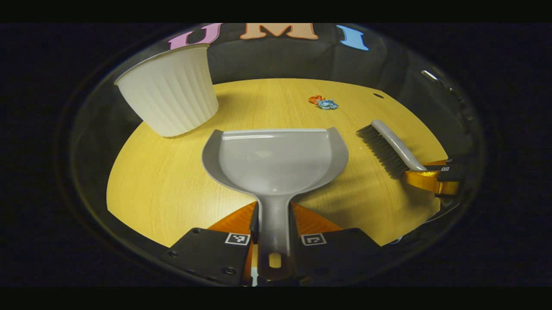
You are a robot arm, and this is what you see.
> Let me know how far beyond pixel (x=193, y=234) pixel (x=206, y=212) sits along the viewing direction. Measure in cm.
8 cm
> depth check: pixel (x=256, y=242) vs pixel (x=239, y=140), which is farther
pixel (x=239, y=140)
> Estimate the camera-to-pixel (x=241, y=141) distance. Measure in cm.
20 cm
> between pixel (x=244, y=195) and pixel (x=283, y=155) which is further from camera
pixel (x=283, y=155)
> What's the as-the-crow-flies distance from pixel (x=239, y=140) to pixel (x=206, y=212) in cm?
13 cm
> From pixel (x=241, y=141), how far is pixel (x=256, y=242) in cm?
16 cm
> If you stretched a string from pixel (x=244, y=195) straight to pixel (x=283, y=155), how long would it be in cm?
8 cm
